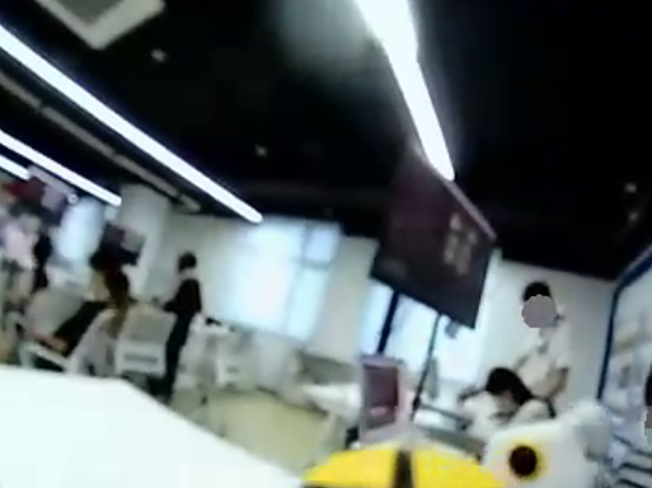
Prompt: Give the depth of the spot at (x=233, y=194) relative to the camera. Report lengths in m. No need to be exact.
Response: 5.2 m

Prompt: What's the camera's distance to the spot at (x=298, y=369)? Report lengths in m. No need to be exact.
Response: 4.5 m

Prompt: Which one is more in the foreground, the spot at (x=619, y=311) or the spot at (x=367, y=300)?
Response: the spot at (x=619, y=311)

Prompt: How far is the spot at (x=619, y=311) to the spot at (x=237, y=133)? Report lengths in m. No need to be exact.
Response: 4.4 m

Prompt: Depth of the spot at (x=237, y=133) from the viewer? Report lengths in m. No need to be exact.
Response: 3.9 m

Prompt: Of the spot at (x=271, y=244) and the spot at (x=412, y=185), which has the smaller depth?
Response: the spot at (x=412, y=185)

